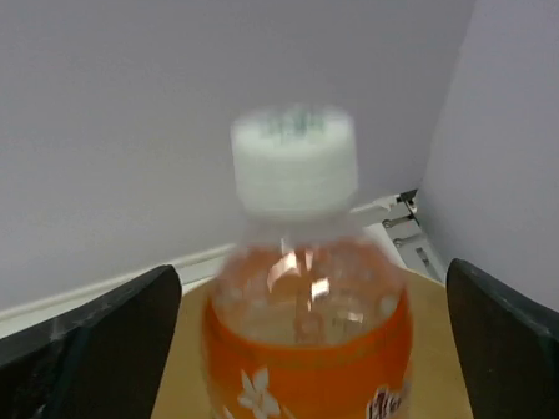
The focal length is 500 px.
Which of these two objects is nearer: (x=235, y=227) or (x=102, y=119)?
(x=102, y=119)

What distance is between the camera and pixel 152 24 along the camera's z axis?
344mm

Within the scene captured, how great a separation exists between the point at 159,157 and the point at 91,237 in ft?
0.385

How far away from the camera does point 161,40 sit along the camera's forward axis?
1.164 feet

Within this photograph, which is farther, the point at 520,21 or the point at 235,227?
the point at 235,227

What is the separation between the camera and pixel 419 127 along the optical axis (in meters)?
0.505

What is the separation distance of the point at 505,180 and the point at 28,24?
0.384 m

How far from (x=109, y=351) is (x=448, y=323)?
7.64 inches

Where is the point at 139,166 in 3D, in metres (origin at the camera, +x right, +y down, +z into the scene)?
(-0.120, -0.037, 0.439)

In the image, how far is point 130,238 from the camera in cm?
50.8

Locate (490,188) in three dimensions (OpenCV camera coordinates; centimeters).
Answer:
(20.0, -2.0, 45.0)

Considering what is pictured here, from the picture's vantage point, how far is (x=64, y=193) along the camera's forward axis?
0.440 meters

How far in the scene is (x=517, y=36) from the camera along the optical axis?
360 millimetres

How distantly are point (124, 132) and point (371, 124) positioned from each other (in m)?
0.226

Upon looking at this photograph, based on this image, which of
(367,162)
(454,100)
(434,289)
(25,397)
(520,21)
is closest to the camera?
(25,397)

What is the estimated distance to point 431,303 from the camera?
25.5 centimetres

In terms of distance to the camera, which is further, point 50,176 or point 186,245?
point 186,245

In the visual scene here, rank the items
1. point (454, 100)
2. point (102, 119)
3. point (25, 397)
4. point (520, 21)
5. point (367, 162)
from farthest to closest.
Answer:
point (367, 162)
point (454, 100)
point (102, 119)
point (520, 21)
point (25, 397)

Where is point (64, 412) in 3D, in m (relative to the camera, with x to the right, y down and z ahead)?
(-0.039, 0.037, 0.093)

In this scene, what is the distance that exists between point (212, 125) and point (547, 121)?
26.8cm

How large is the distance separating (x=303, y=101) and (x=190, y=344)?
0.823ft

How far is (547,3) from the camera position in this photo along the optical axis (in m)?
0.322

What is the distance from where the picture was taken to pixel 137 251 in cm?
52.7
